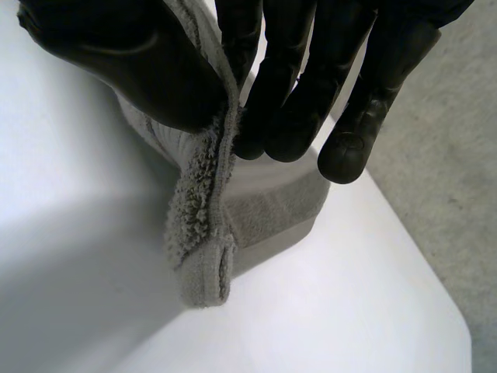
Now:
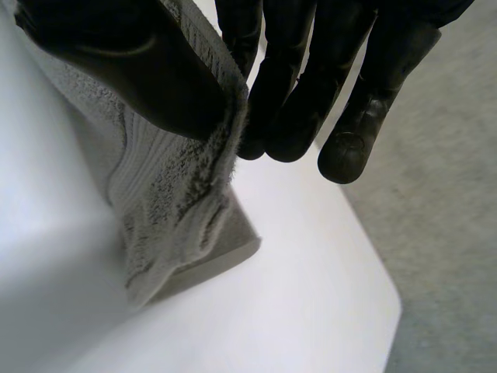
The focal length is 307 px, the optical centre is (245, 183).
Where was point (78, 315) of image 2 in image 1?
out of view
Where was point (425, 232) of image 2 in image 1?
[492, 246]
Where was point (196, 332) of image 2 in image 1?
out of view
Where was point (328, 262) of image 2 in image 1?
[393, 286]
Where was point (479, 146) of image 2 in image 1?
out of view
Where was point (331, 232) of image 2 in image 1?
[389, 251]
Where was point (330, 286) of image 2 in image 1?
[401, 316]
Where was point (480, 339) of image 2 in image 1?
out of view
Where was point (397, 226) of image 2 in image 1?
[456, 240]
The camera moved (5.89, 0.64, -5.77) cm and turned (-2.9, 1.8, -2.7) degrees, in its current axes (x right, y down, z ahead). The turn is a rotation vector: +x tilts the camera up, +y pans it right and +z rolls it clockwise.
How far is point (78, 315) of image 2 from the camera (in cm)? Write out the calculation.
Same point in image 1: out of view, so can't triangulate
Depth ≈ 23.4 cm
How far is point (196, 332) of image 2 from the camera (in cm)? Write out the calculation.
Same point in image 1: out of view, so can't triangulate
Depth ≈ 29.6 cm
